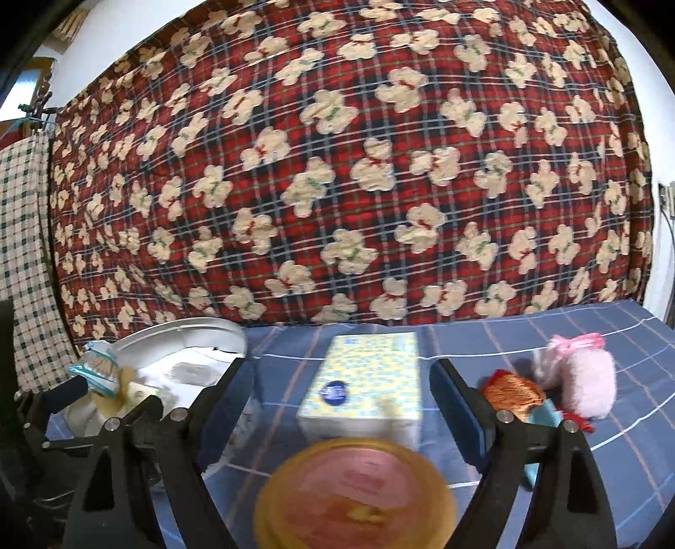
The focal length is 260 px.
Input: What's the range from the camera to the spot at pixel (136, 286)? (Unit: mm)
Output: 476 mm
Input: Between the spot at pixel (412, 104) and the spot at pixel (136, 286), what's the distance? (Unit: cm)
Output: 66.2 cm
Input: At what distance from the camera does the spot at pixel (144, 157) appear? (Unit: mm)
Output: 336 mm
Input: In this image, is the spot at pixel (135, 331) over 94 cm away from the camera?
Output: nope
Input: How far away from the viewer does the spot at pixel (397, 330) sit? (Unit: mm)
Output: 392 mm
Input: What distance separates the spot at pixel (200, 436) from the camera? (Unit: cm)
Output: 6.2 cm
